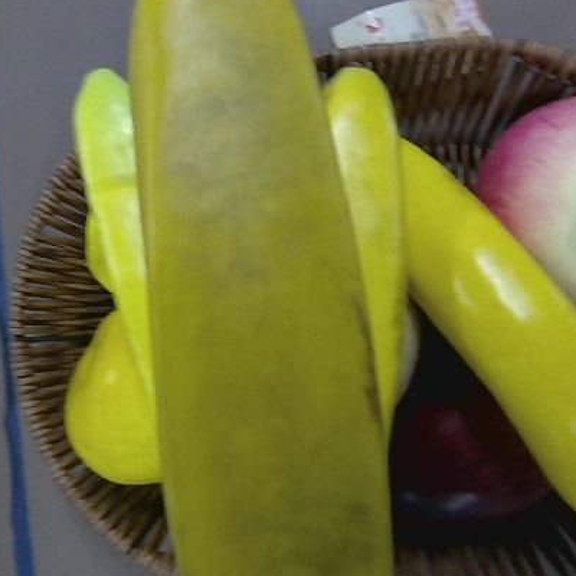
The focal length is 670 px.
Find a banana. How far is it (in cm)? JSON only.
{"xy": [272, 438], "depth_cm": 11.4}
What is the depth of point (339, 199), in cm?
12.6
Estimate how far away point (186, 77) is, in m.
0.124
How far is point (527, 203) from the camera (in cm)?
23.4
